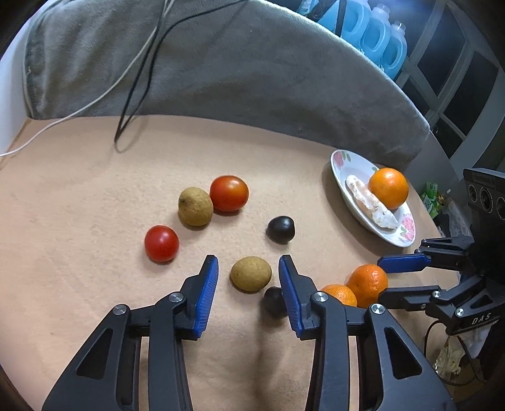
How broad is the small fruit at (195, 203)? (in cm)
About 2.6 centimetres, judging by the image.
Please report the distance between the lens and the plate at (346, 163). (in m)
About 0.274 metres from the camera.
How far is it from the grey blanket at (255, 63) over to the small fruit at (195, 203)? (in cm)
Straight line: 19.4 centimetres.
